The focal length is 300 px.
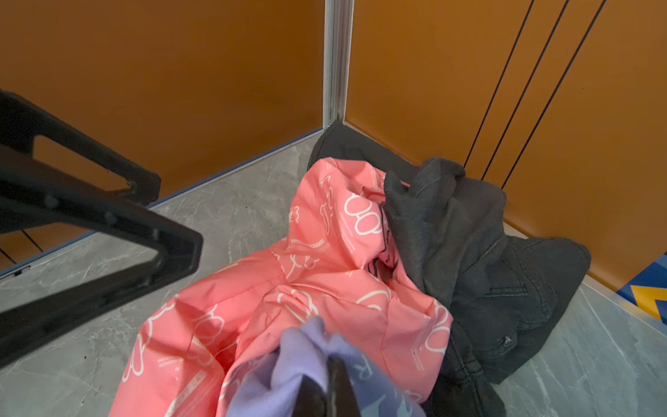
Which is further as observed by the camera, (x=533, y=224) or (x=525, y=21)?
(x=533, y=224)

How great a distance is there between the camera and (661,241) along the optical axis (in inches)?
15.67

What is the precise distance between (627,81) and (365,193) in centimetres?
34.0

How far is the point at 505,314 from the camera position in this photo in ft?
1.119

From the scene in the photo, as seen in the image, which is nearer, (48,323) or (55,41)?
(48,323)

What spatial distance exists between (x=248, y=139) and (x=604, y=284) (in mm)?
669

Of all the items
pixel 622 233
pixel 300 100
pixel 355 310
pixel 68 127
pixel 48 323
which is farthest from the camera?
pixel 300 100

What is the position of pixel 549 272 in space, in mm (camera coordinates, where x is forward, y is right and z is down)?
(434, 305, 84)

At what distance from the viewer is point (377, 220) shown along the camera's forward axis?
0.261 m

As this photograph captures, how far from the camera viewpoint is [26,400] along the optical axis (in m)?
0.311

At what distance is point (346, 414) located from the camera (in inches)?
2.78

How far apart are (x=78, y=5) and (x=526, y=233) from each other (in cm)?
72.7

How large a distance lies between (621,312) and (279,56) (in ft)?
2.183

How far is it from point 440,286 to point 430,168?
10.9cm

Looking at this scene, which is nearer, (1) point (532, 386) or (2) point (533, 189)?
(1) point (532, 386)

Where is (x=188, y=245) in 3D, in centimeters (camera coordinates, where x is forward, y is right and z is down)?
(10.7, -5.3, 1.3)

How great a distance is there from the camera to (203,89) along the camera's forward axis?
1.696ft

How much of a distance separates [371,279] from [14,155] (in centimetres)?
19.6

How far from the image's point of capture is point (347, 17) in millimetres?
606

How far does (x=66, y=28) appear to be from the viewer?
14.32 inches

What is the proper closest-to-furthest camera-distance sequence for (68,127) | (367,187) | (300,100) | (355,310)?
(68,127) < (355,310) < (367,187) < (300,100)

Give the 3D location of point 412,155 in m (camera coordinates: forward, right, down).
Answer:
(0.646, 0.168, -0.108)

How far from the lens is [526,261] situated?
413 mm
